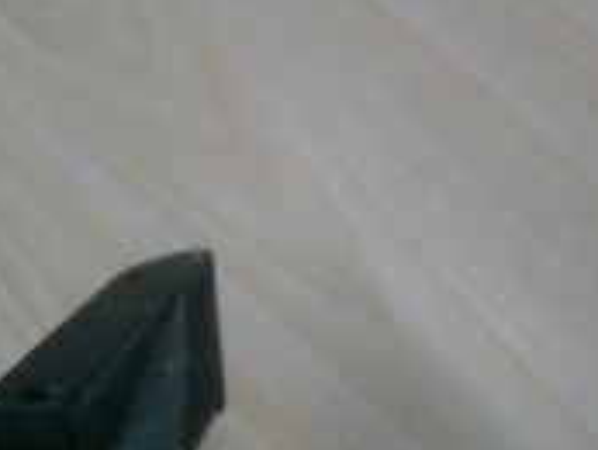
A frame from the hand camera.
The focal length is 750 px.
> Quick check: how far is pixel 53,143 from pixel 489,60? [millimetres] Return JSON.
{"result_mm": 92}
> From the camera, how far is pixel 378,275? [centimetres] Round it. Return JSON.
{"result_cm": 14}
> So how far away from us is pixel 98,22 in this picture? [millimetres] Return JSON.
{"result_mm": 181}
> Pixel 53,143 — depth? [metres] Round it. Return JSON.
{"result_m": 0.17}
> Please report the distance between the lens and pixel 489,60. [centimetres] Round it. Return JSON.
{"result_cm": 15}
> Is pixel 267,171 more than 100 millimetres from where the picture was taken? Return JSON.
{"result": true}
